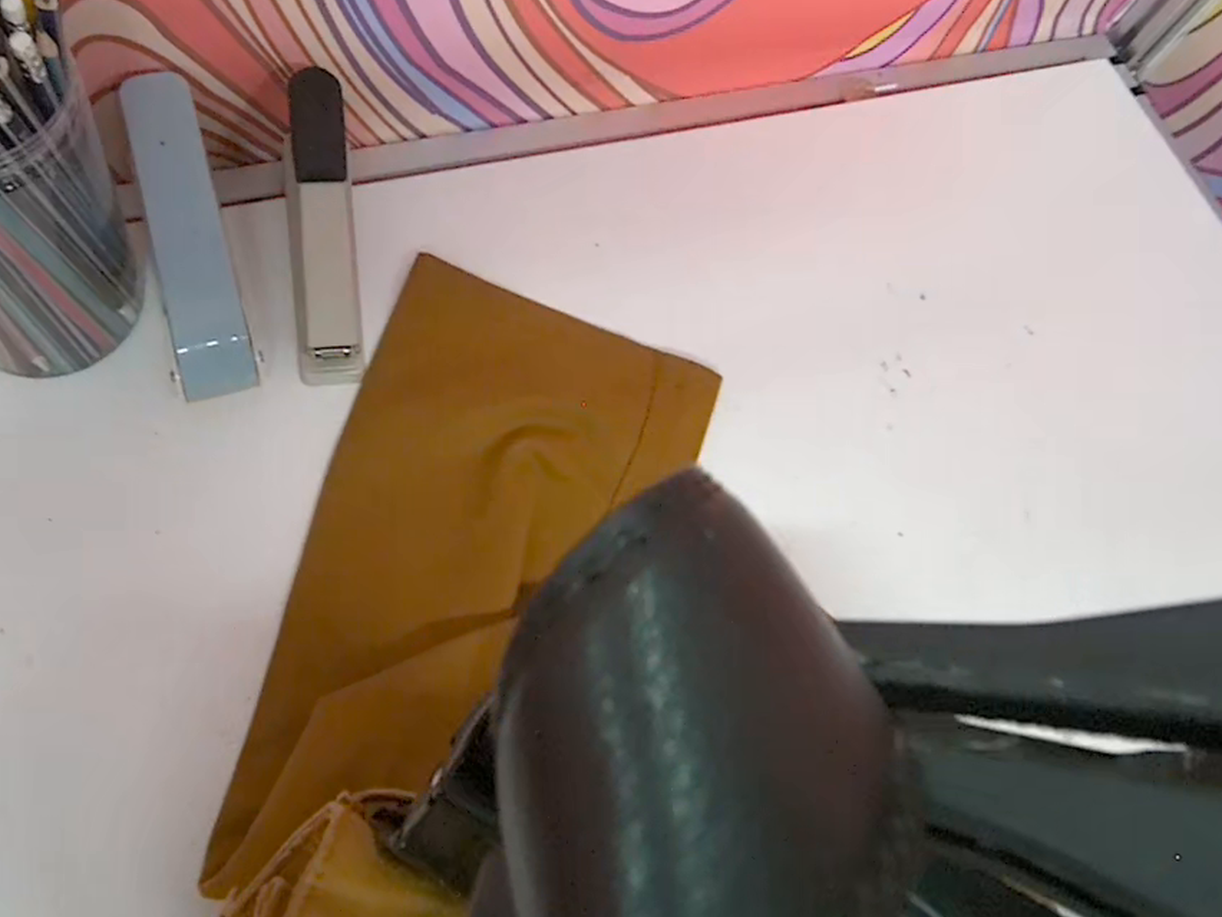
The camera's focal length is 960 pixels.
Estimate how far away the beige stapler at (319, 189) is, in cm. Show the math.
Physical size ≈ 15.5 cm
Edges: (310, 68), (334, 382)
Size in the image = √((334 − 310)² + (382 − 68)²) = 315 px
Depth = focal length × physical size / size in the image = 960 × 15.5 / 315 = 47.2 cm
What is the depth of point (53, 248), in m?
0.400
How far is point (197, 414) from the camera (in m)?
0.474
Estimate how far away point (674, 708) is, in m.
0.075
